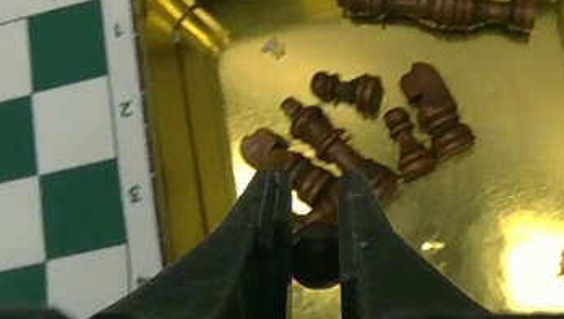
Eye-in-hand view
**Question:** For this image, determine the depth of the point at (93, 130). In cm, please.
**Answer:** 31.3 centimetres

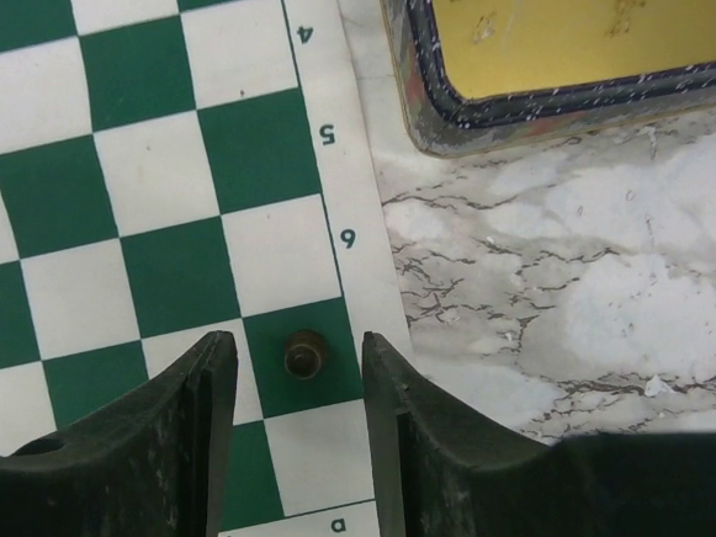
**Question:** For this image, determine the depth of the point at (70, 359). In cm, please.
**Answer:** 18.2 centimetres

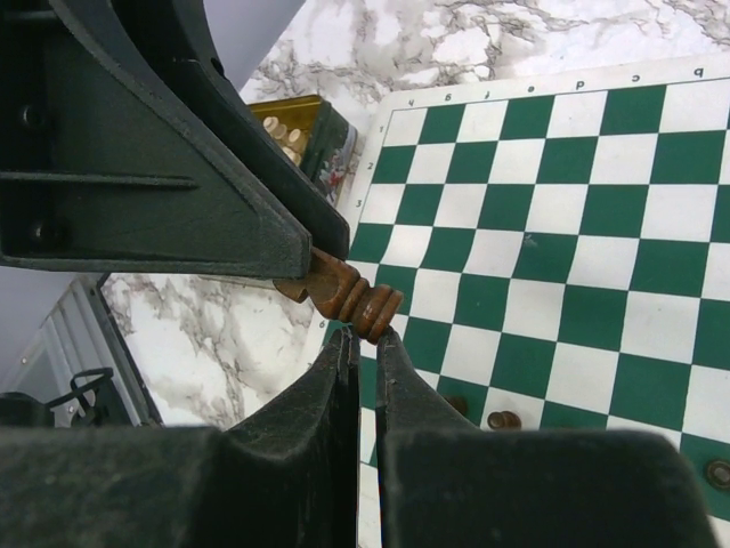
**Question:** For this image, determine the depth of the point at (34, 442). In cm, please.
**Answer:** 3.5 centimetres

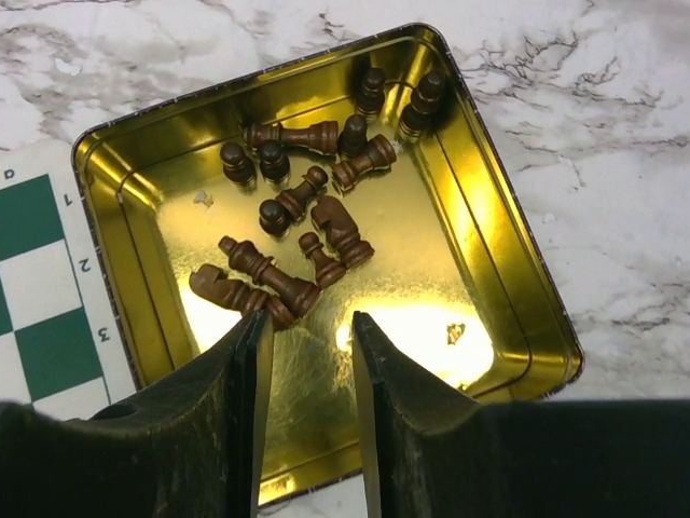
**Question:** For this image, determine the depth of the point at (525, 68). In cm, please.
**Answer:** 26.9 centimetres

